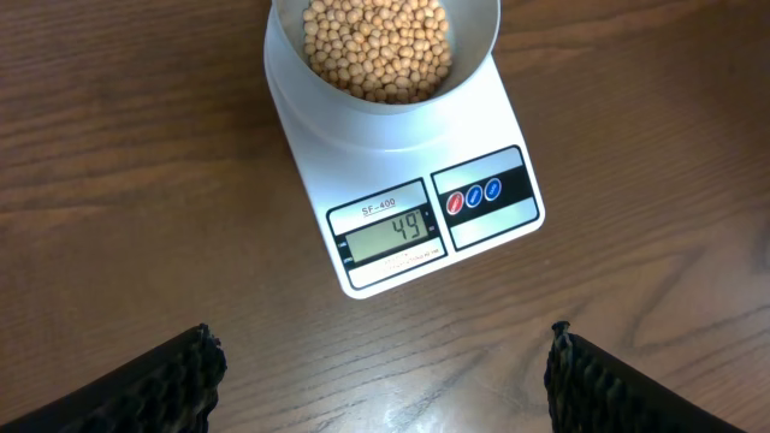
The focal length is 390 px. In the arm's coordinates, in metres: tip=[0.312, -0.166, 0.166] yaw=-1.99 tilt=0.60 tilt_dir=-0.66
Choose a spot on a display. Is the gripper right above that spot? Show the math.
Display: at (400, 230)
Where the gripper would land: (344, 298)
Offset right in the image ≈ 0.035 m
Offset up in the image ≈ 0.045 m
Image right, in the arm's axes = (cos(yaw), sin(yaw)) = (cos(-1.99), sin(-1.99)) = (-0.407, -0.913)
Image up, in the arm's axes = (-sin(yaw), cos(yaw)) = (0.913, -0.407)
Move = offset right × image right + offset up × image up = 0.035 × (-0.407, -0.913) + 0.045 × (0.913, -0.407) = (0.027, -0.050) m
Target = tip + move = (0.312, -0.166) + (0.027, -0.050) = (0.339, -0.216) m
Distance to move = √(0.027² + (-0.050)²) = 0.057 m
Lined up (within 0.02 m)? 0.057 ≥ 0.02, so no
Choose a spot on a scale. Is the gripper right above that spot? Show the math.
Scale: at (418, 175)
Where the gripper would land: (344, 298)
Offset right in the image ≈ 0.046 m
Offset up in the image ≈ 0.082 m
Image right, in the arm's axes = (cos(yaw), sin(yaw)) = (cos(-1.99), sin(-1.99)) = (-0.407, -0.913)
Image up, in the arm's axes = (-sin(yaw), cos(yaw)) = (0.913, -0.407)
Move = offset right × image right + offset up × image up = 0.046 × (-0.407, -0.913) + 0.082 × (0.913, -0.407) = (0.056, -0.075) m
Target = tip + move = (0.312, -0.166) + (0.056, -0.075) = (0.368, -0.241) m
Distance to move = √(0.056² + (-0.075)²) = 0.094 m
Lined up (within 0.02 m)? 0.094 ≥ 0.02, so no
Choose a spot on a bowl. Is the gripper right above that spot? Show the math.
Bowl: at (474, 29)
Where the gripper would land: (344, 298)
Offset right in the image ≈ 0.068 m
Offset up in the image ≈ 0.159 m
Image right, in the arm's axes = (cos(yaw), sin(yaw)) = (cos(-1.99), sin(-1.99)) = (-0.407, -0.913)
Image up, in the arm's axes = (-sin(yaw), cos(yaw)) = (0.913, -0.407)
Move = offset right × image right + offset up × image up = 0.068 × (-0.407, -0.913) + 0.159 × (0.913, -0.407) = (0.117, -0.127) m
Target = tip + move = (0.312, -0.166) + (0.117, -0.127) = (0.429, -0.293) m
Distance to move = √(0.117² + (-0.127)²) = 0.173 m
Lined up (within 0.02 m)? 0.173 ≥ 0.02, so no
